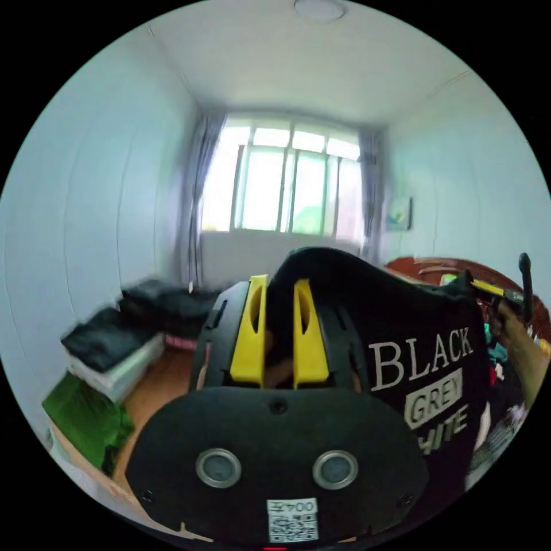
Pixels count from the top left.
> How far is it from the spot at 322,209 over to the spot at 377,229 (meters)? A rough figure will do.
1.12 m
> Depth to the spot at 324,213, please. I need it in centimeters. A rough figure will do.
255 cm
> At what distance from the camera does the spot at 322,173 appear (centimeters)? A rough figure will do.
236 cm
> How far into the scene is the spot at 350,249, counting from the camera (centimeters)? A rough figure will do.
269 cm
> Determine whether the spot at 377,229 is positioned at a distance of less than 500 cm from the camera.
Yes
